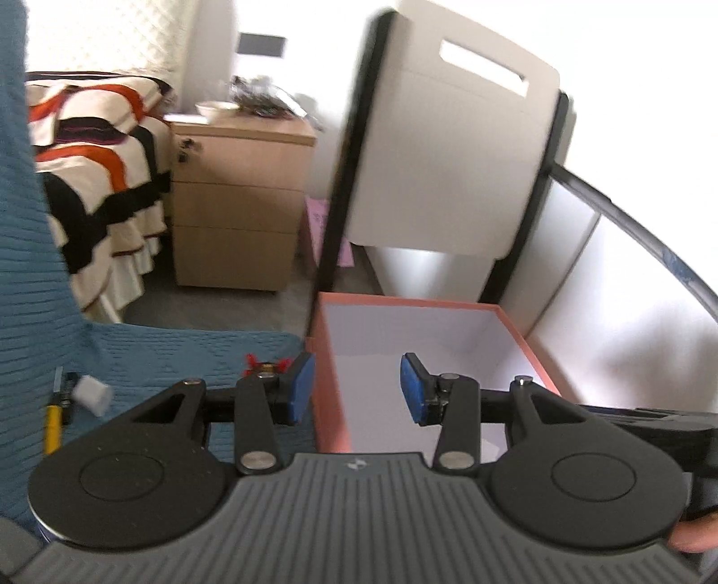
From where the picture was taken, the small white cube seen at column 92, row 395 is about 31.8 cm away.
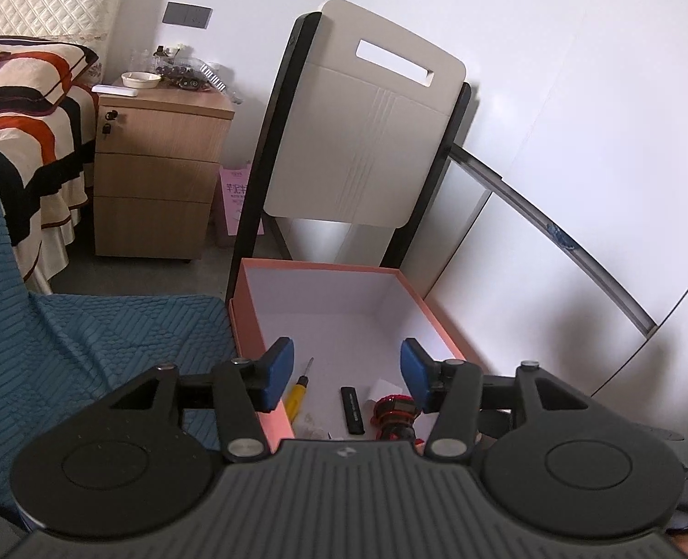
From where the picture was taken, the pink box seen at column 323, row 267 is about 60.3 cm away.
